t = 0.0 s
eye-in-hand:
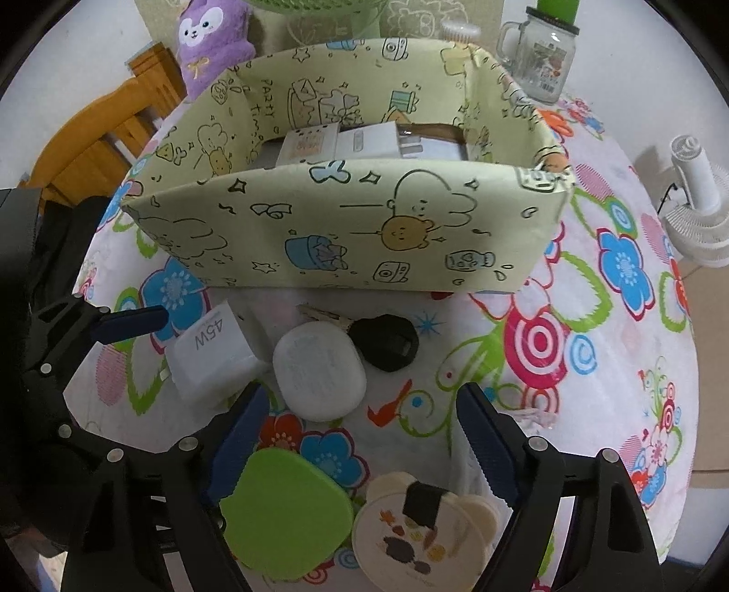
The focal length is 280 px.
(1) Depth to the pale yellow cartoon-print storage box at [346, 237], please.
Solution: 10.8 cm
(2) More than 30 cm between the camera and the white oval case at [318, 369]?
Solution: no
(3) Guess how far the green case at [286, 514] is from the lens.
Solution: 12.2 cm
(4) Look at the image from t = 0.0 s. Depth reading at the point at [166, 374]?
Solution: 16.2 cm
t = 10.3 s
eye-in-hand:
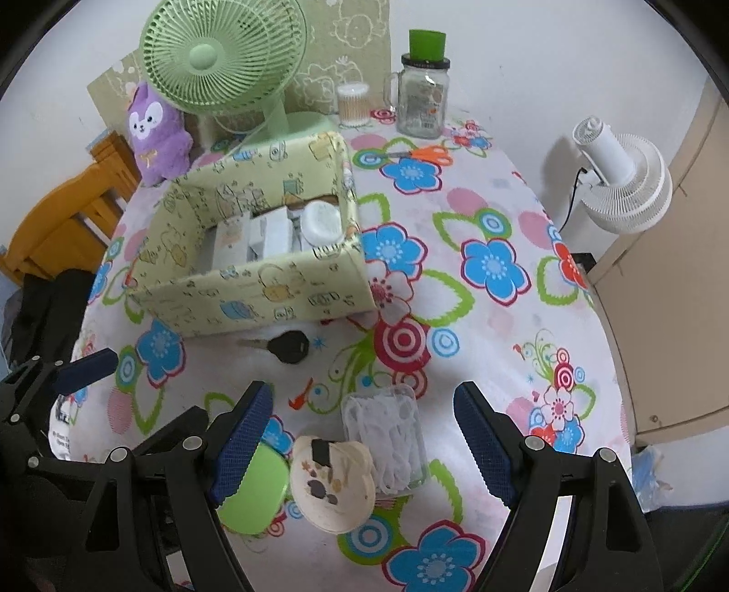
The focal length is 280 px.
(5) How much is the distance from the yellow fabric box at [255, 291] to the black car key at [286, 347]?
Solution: 7.2 cm
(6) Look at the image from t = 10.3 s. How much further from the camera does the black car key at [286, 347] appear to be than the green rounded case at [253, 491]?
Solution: 5.8 cm
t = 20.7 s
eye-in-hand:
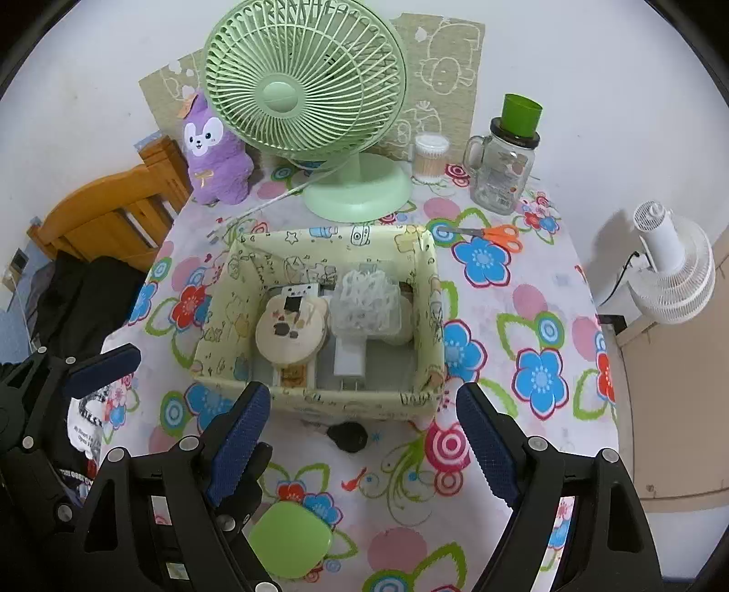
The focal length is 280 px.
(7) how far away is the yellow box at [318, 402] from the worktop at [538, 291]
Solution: 30.5 cm
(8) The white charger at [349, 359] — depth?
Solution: 23.8 cm
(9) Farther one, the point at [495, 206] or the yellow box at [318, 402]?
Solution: the point at [495, 206]
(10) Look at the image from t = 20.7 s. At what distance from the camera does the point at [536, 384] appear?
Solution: 26.1 cm
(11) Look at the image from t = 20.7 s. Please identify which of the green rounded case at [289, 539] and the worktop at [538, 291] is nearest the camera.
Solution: the green rounded case
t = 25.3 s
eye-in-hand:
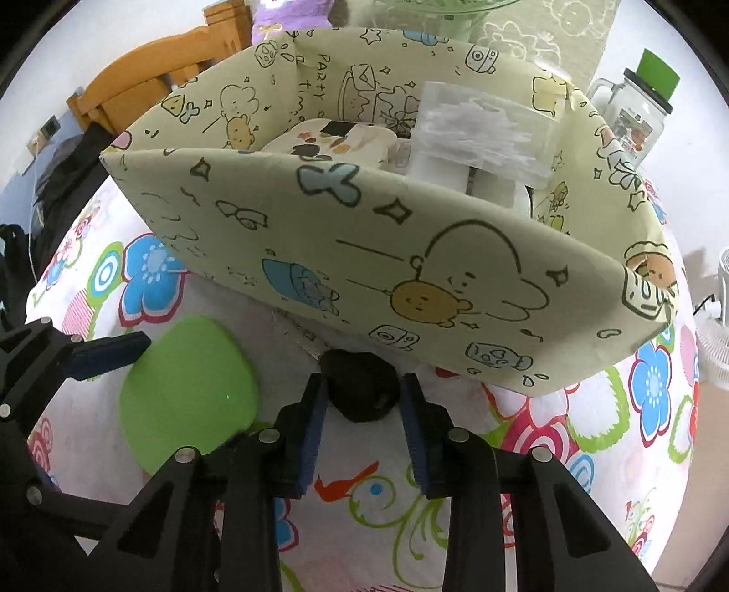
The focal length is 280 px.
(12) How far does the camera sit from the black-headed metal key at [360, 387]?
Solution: 11.5 cm
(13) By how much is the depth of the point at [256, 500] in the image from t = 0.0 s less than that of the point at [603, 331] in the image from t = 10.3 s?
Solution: 10.4 cm
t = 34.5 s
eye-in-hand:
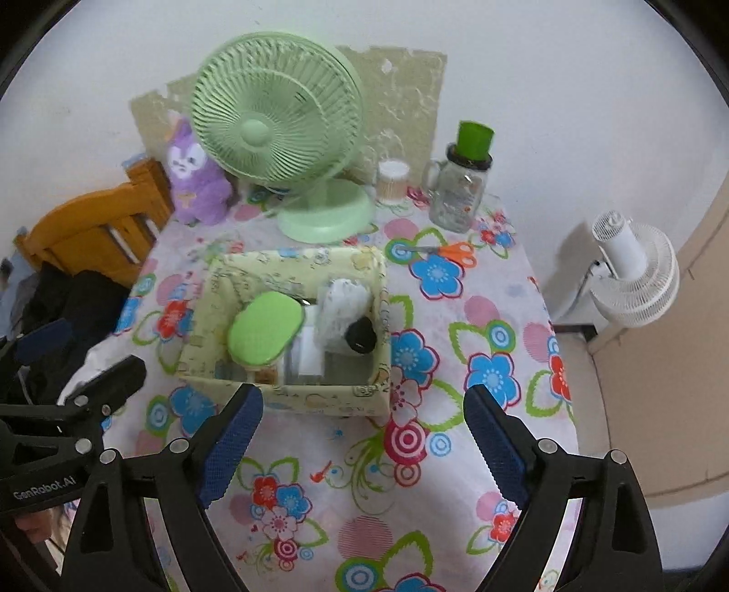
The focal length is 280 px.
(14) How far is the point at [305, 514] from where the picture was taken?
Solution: 23.4 cm
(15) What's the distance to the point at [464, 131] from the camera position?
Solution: 30.9 cm
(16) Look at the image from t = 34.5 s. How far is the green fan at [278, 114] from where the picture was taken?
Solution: 21.4 cm
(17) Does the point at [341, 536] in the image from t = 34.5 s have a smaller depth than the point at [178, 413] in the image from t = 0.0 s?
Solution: no
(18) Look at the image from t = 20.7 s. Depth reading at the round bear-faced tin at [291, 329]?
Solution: 26.8 cm
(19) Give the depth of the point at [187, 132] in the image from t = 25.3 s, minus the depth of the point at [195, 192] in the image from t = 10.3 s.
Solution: -15.9 cm
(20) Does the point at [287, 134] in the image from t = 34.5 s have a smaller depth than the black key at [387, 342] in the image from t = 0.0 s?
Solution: no
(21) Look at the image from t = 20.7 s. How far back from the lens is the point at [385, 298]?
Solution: 24.5 cm
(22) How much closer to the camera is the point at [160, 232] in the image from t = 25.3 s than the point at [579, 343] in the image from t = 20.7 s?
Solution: 18.1 cm
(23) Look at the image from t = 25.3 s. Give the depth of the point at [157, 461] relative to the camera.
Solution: 9.7 cm
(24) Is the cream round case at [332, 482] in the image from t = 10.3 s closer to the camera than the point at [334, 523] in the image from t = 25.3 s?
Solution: no
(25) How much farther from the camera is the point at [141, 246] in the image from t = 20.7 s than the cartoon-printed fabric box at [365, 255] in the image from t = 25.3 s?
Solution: 58.5 cm
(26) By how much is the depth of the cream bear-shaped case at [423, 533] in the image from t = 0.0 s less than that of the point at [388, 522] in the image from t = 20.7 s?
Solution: 11.4 cm
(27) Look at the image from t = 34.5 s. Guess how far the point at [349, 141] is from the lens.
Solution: 26.4 cm
